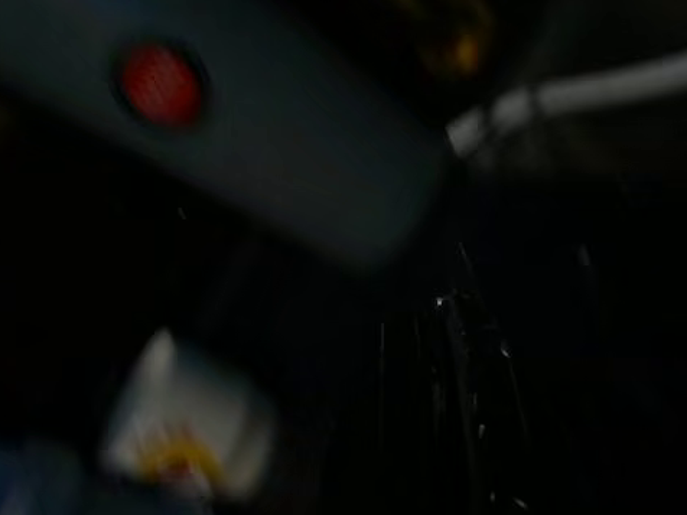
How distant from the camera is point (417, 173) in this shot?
0.340 meters

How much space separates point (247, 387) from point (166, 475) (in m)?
0.068

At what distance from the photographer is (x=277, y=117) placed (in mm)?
298

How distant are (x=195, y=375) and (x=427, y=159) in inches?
7.37

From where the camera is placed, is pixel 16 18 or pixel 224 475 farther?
pixel 224 475

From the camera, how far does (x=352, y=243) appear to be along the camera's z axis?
33.8 cm

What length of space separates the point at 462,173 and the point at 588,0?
140mm

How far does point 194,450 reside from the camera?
1.158 ft

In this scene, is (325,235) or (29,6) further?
(325,235)

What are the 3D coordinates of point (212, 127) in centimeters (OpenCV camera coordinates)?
(-6.4, -6.4, 29.0)

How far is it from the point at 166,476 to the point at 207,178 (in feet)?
0.595

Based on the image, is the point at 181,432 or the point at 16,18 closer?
the point at 16,18

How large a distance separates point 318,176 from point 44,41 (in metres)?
0.139

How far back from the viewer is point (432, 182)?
345 millimetres

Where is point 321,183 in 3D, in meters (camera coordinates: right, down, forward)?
(-0.012, -0.040, 0.318)

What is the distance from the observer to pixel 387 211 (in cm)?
33.4

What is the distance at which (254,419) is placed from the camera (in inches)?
13.86

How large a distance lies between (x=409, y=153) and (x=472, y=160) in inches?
1.58

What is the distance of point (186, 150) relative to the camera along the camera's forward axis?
0.297 metres

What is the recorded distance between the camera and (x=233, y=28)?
27.9 centimetres

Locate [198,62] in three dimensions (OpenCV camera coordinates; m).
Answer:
(-0.067, -0.091, 0.275)
